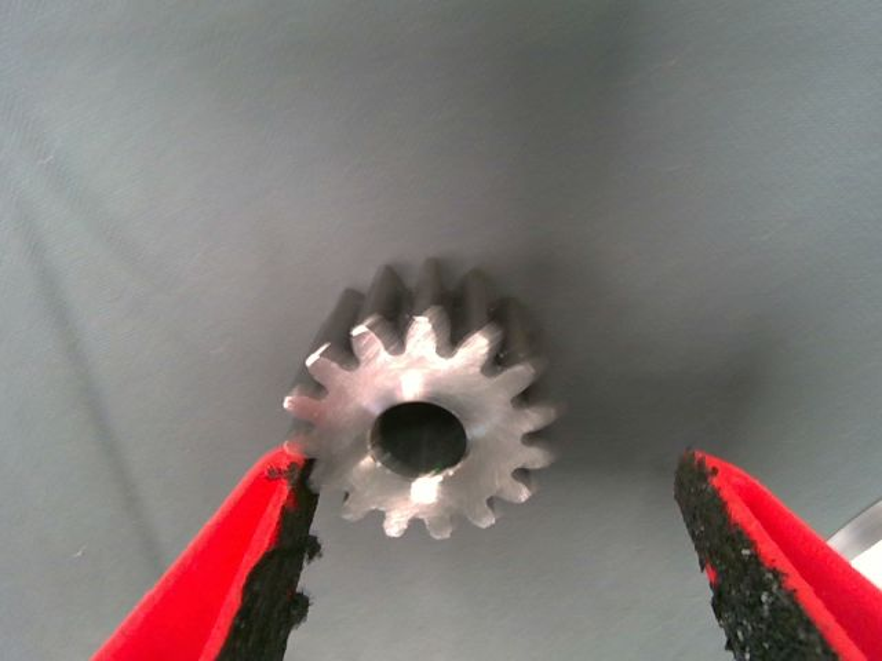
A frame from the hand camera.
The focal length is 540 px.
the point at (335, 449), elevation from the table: 25 mm.
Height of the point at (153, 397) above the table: 0 mm.
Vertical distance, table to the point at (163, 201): 0 mm.
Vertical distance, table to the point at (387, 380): 23 mm.
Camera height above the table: 96 mm.
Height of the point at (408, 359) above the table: 22 mm.
